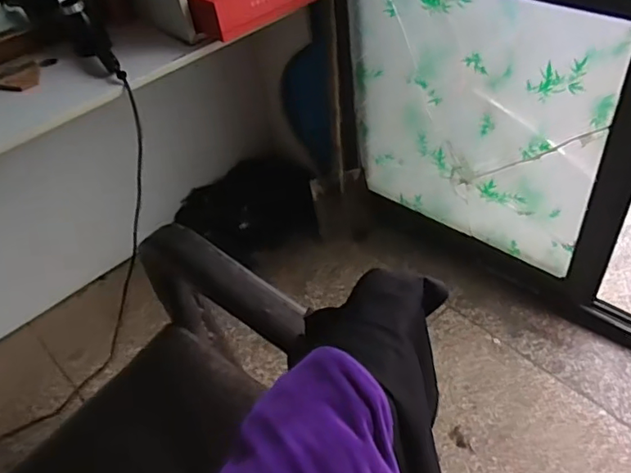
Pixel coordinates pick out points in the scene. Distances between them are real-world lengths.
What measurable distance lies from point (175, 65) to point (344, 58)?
49.4 centimetres

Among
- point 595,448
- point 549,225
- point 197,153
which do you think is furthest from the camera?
point 197,153

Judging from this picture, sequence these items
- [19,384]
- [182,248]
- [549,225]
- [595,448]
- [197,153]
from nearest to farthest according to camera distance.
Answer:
[182,248] → [595,448] → [549,225] → [19,384] → [197,153]

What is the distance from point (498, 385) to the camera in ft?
4.735

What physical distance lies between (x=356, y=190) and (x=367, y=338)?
1252 millimetres

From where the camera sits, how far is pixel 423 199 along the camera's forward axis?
172.9 cm

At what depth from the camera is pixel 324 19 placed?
1.503 m

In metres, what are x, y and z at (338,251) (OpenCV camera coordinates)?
(0.075, 0.046, 1.797)

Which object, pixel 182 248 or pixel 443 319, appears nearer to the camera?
pixel 182 248

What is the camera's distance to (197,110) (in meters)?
1.756

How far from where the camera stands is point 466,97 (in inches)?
55.75

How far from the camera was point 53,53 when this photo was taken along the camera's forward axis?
1355 mm

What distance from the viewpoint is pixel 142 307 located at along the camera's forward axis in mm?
1658

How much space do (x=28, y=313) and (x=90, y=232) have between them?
11.08 inches

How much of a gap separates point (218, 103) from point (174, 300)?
914 millimetres

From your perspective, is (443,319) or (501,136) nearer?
(501,136)

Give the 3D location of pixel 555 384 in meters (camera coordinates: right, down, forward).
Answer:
(0.610, 0.373, 1.433)

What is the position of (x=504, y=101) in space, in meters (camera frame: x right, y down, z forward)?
(0.463, -0.332, 1.349)

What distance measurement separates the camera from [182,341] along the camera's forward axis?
1.010m

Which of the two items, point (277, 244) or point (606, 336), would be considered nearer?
point (606, 336)

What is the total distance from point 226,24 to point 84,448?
0.919m

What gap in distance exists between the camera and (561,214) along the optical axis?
1.421 meters

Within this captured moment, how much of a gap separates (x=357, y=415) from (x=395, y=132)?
1240 mm
